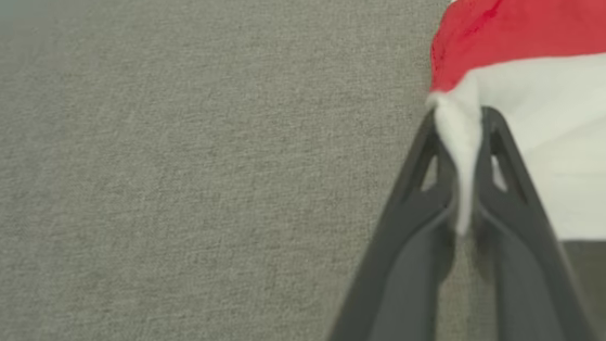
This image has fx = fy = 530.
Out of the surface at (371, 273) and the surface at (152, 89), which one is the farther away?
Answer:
surface at (152, 89)
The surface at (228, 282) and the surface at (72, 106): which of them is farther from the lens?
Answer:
surface at (72, 106)
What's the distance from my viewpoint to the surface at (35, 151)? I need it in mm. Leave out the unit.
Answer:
268
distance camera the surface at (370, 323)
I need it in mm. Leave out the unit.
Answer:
66
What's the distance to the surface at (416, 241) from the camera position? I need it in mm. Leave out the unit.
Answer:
75
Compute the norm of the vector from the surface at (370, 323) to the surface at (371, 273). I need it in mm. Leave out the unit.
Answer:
8
